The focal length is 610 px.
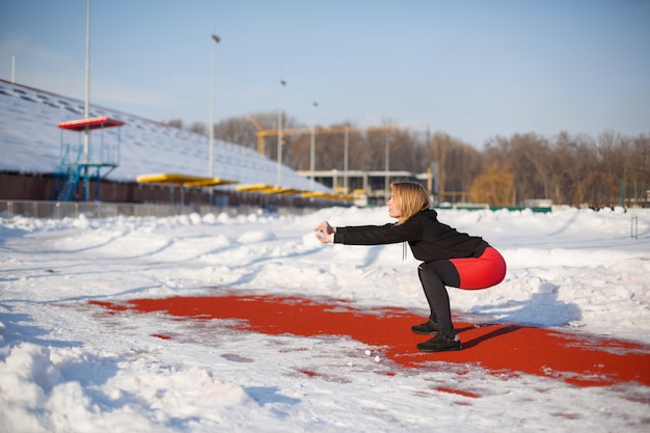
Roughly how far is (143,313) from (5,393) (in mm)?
4328

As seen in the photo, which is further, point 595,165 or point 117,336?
point 595,165

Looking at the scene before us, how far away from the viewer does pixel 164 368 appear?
14.8 ft

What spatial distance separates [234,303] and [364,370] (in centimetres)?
414

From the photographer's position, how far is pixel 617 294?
7.96 metres

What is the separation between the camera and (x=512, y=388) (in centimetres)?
424

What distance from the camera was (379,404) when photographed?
150 inches

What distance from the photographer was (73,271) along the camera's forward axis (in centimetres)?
1159

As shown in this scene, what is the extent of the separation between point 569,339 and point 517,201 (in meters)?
64.6

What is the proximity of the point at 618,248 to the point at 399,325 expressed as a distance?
10.7 m

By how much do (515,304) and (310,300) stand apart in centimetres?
290

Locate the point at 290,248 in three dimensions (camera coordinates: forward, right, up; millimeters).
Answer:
(16031, -919, -850)

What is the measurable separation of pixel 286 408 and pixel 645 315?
5327 mm

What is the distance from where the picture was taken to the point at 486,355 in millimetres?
5352

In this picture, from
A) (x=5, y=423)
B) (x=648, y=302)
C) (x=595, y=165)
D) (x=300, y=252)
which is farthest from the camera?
(x=595, y=165)

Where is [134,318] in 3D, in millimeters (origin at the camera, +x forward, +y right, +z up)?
(7230, -2271, -1213)

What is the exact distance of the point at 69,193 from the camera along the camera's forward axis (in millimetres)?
31000

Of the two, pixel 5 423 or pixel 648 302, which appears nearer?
pixel 5 423

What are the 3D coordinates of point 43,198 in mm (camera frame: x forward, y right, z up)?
(31016, -14411, 902)

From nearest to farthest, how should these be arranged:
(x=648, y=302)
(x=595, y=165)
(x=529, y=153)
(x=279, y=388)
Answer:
(x=279, y=388) → (x=648, y=302) → (x=595, y=165) → (x=529, y=153)

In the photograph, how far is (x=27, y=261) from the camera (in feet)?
42.3

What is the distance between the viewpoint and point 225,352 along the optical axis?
17.7 feet

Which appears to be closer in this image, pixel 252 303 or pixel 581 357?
pixel 581 357
